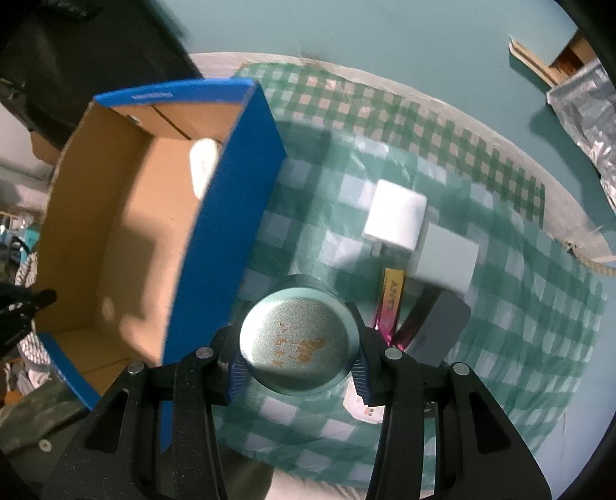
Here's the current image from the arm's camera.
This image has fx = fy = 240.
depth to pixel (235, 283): 20.9 cm
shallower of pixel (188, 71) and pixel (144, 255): pixel (144, 255)
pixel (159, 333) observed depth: 23.0 cm
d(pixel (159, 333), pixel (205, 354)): 21.0 cm
